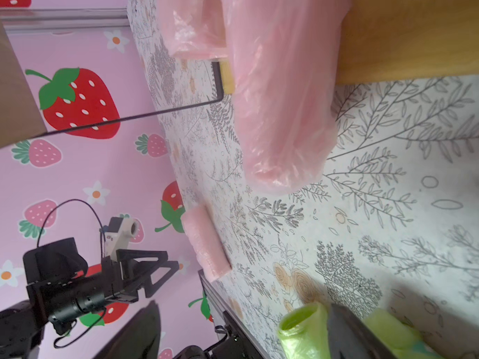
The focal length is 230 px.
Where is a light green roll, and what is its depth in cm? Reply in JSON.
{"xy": [302, 328], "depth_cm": 18.9}
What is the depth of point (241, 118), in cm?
11.7
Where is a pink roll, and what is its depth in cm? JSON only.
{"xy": [197, 224], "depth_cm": 44.3}
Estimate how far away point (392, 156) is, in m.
0.12
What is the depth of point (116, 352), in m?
0.07
